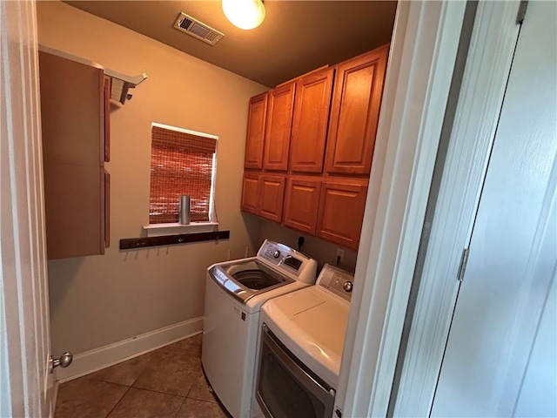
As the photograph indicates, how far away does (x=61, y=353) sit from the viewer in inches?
67.2

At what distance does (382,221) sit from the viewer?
58cm

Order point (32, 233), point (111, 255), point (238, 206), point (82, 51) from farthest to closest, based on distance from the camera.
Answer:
point (238, 206)
point (111, 255)
point (82, 51)
point (32, 233)

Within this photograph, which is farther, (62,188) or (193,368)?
(193,368)

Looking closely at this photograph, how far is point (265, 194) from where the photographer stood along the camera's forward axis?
2115mm

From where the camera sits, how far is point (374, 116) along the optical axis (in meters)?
1.26

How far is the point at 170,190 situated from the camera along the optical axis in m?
2.07

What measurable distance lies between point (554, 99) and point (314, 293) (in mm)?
1415

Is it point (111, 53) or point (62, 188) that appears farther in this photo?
point (111, 53)

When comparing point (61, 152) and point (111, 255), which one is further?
point (111, 255)

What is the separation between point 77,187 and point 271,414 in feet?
5.40

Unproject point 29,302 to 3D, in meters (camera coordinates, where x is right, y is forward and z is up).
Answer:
(-0.53, 0.50, -0.20)

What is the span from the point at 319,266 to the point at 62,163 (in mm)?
1848

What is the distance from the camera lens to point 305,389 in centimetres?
109

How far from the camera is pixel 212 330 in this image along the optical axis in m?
1.73

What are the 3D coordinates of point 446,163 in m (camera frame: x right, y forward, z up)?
(0.40, 0.56, 0.11)

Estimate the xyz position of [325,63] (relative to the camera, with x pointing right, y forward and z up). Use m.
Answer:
(0.37, 1.86, 1.17)

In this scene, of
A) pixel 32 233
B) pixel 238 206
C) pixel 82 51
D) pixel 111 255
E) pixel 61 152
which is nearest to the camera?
pixel 32 233

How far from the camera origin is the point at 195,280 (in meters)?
2.30

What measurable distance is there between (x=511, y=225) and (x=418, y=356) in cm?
41

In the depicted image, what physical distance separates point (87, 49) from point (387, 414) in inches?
97.2

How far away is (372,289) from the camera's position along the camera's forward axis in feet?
1.98

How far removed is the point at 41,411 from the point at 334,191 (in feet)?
4.92
